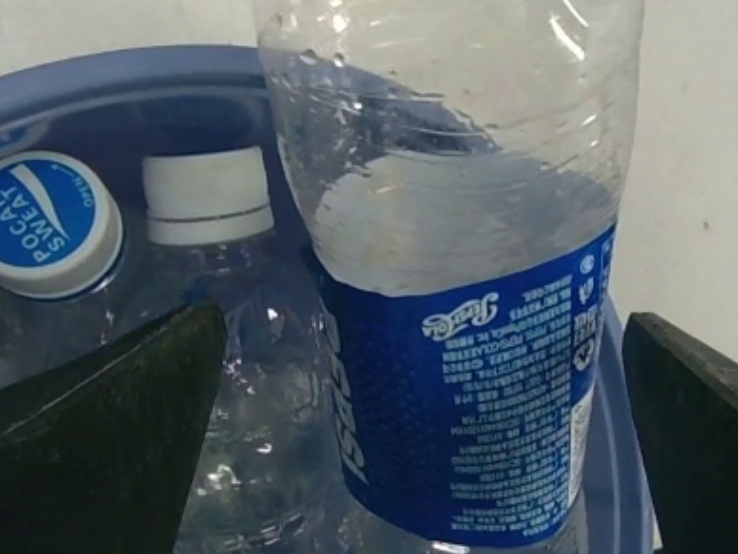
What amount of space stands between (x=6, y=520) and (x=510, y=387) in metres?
0.086

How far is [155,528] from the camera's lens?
0.122 meters

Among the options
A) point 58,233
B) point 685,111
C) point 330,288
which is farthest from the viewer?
point 685,111

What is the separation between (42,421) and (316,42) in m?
0.066

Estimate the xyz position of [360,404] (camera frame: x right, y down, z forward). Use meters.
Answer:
(-0.001, 0.025, 0.153)

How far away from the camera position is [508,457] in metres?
0.149

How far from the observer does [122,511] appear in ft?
0.364

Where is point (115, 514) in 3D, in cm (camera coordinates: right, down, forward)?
(-3.5, 3.3, 10.8)

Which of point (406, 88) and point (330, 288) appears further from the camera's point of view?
point (330, 288)

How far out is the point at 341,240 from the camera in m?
0.130

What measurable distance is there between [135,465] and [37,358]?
125mm

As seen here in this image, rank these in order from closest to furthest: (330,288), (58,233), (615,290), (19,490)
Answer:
1. (19,490)
2. (330,288)
3. (58,233)
4. (615,290)

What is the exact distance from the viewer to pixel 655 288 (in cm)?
68.1

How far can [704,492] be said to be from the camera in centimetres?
10.3

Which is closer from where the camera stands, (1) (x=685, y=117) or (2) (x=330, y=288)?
(2) (x=330, y=288)

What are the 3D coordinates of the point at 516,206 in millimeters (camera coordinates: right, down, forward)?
(25, -12, 124)

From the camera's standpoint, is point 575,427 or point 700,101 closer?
point 575,427

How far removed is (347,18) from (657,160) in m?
0.632

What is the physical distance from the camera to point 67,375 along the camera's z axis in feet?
0.353

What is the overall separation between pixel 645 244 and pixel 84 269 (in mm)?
595

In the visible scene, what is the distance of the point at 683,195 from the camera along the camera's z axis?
0.708 meters

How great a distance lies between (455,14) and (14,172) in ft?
0.335

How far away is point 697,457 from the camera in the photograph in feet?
0.348
